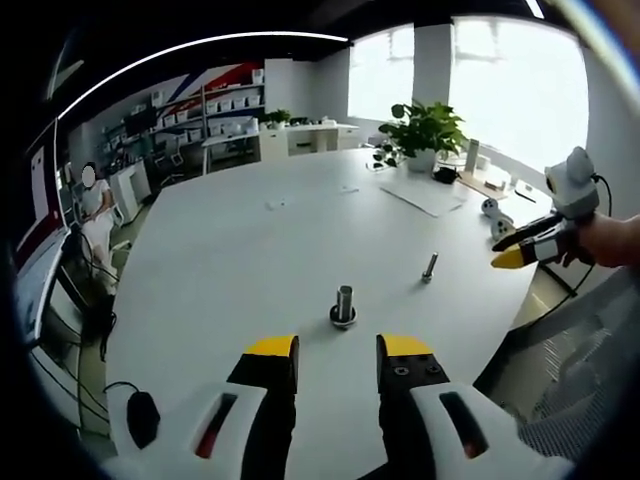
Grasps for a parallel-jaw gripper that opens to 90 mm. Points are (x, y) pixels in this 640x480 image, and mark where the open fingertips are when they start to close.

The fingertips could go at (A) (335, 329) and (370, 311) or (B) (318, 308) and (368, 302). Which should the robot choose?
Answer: B

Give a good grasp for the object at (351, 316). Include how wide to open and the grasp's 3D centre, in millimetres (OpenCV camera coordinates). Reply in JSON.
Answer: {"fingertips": [[328, 305], [359, 307]], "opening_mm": 40, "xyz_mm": [13, 82, 263]}

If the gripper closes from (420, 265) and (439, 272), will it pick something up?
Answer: Yes

